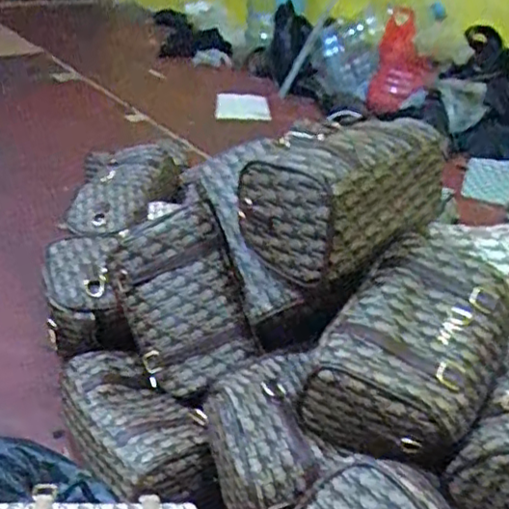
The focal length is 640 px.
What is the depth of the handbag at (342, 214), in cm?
68.8
